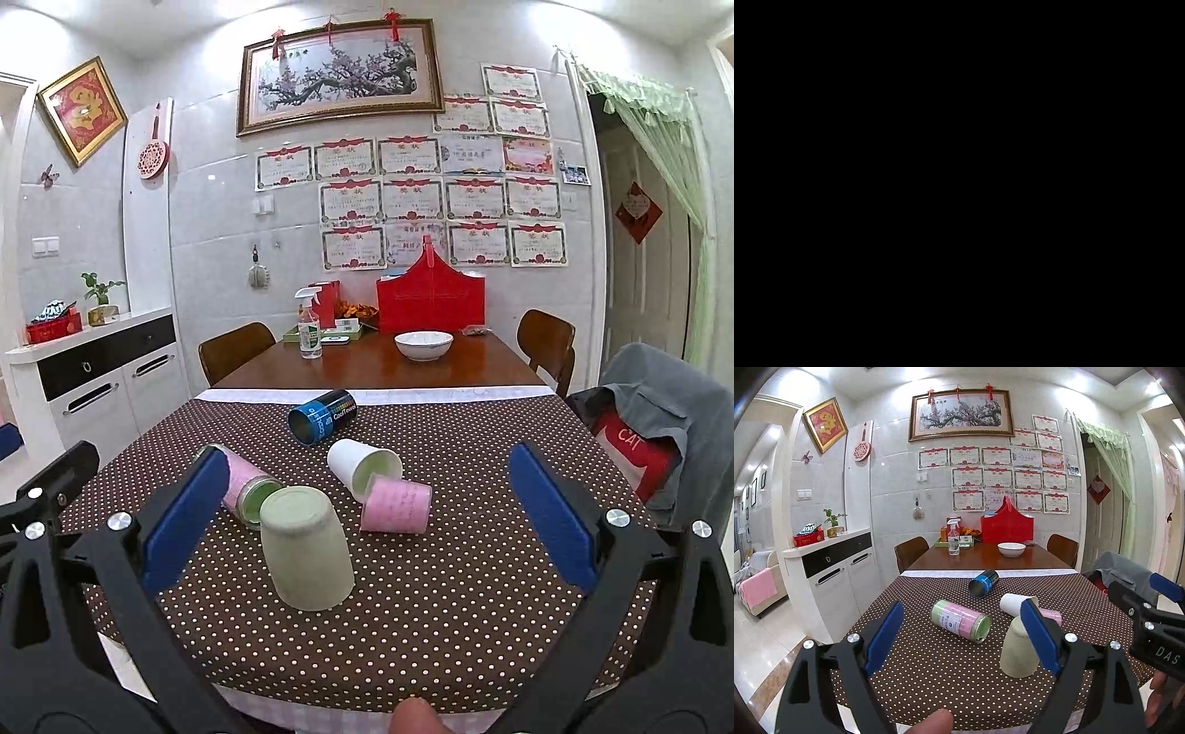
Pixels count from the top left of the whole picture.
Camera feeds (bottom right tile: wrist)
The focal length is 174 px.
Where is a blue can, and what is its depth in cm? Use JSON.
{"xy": [984, 584], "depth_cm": 53.0}
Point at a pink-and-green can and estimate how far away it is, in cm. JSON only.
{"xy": [960, 621], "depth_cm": 34.7}
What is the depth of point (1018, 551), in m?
0.941
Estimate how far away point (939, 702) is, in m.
0.203
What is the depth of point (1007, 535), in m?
1.312
